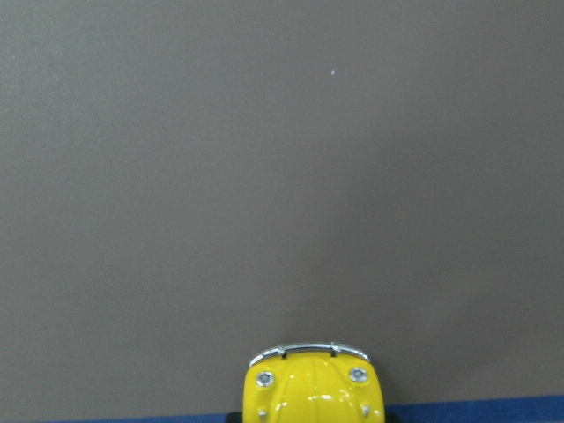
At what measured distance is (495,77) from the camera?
0.552 feet

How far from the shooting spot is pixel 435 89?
0.554ft

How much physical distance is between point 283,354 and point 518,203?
4.40 inches

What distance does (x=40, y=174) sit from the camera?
0.561ft

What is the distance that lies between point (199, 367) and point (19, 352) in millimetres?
74

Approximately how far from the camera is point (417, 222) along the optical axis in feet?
0.544

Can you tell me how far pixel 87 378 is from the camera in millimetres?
164

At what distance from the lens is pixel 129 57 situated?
0.173m

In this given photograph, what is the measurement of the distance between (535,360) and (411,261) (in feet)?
0.202

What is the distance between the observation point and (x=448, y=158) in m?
0.167

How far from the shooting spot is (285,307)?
0.538 ft

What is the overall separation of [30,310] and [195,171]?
3.47 inches

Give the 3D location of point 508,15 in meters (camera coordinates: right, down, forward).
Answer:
(0.094, -0.082, 0.169)

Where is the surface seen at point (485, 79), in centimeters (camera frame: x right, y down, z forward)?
(8.4, -5.5, 16.8)

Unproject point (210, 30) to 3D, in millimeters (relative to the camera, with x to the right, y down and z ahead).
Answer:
(-30, -77, 173)

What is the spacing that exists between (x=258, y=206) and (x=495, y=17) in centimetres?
12.6

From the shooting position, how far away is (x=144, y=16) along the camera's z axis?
17.4cm
